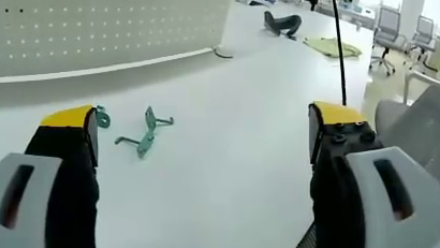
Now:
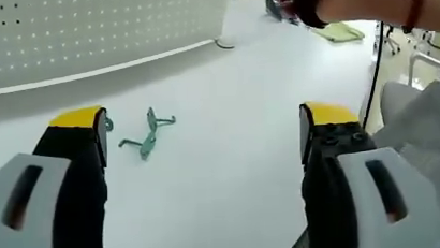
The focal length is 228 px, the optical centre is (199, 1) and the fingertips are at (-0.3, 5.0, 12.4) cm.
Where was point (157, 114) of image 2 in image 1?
[156, 114]
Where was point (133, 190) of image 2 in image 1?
[130, 188]
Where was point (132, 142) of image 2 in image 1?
[129, 139]
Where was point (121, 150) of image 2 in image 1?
[118, 148]
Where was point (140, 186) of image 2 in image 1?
[137, 184]
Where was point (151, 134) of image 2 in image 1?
[150, 133]
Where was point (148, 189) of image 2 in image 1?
[145, 188]
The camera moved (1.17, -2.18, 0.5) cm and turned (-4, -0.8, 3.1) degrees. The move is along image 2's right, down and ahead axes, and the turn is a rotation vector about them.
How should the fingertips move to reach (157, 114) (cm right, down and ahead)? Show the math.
Same point in image 1: (156, 114)
Lens distortion: large, but it mostly cancels out here
Corrected for the turn = (156, 114) rotated by (4, 0.8, -3.1) degrees = (166, 97)
Parallax in y = 97 - 114 = -17 px
Pixels from centre = 97 - 1 = 96 px
Depth = (focal length * move down - pixels from centre * move ahead) / parallax = (228 * (-2.18) - 96 * 0.5) / (-17) = (-497.04 - 48) / (-17) = -545.04 / (-17) = 32.1 cm
Right of the camera ≈ -6.5 cm
Down from the camera ≈ 17.6 cm
From the fingertips = (right, down, depth) - fingertips = (-6.5, 17.6, 32.1) - (-0.3, 5.0, 12.4) = (-6.2, 12.6, 19.7) cm
Would the fingertips close on that exact spot? no
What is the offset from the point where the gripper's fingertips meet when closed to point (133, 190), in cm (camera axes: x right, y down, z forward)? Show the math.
Same point in image 1: (130, 188)
Lens distortion: too large to triangulate
Depth by eye ≈ 18.3 cm
Right of the camera ≈ -7.4 cm
Down from the camera ≈ 21.4 cm
From the fingertips = (right, down, depth) - fingertips = (-7.4, 21.4, 18.3) - (-0.3, 5.0, 12.4) = (-7.1, 16.4, 5.9) cm
Would the fingertips close on that exact spot? no
